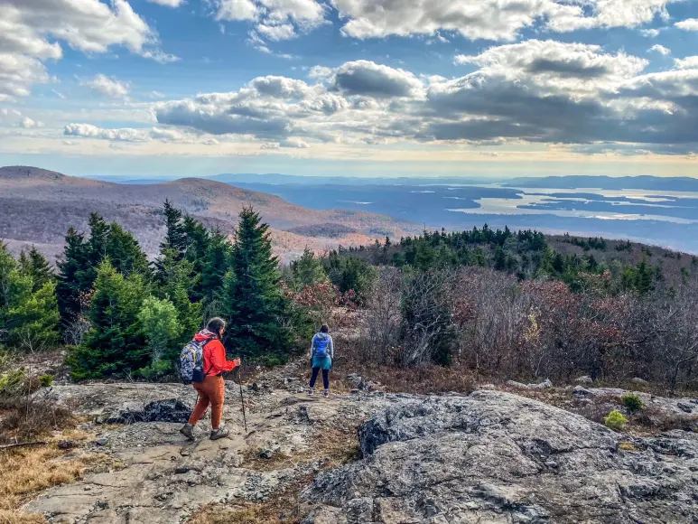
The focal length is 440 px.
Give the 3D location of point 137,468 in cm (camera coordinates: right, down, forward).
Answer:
(-364, 356, 766)

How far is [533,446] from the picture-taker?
6.70 meters

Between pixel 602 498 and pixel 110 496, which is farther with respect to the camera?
pixel 110 496

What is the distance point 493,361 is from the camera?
21.2 m

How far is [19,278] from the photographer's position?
2444cm

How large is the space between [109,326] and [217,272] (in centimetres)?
996

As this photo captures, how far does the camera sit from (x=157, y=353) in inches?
675

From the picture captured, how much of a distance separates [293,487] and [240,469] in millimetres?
1266

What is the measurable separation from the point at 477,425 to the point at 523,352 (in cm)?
1552

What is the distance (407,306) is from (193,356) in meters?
14.2

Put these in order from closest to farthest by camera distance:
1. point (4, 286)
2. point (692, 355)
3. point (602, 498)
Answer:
point (602, 498) → point (692, 355) → point (4, 286)

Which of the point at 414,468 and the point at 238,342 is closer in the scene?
the point at 414,468

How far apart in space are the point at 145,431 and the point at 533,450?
7.39m

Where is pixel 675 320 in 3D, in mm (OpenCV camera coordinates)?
(16012, 2853, 21766)

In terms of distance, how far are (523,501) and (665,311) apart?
23.8 metres

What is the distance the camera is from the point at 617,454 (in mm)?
6676

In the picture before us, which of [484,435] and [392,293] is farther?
[392,293]

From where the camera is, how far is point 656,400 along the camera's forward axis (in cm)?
1354

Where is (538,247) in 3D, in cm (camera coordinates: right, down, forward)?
(3323, -245, 7788)

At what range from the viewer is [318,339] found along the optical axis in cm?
1271

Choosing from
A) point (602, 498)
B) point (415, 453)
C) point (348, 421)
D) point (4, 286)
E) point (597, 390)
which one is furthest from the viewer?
point (4, 286)

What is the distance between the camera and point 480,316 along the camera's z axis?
2505cm

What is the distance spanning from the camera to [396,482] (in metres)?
5.98
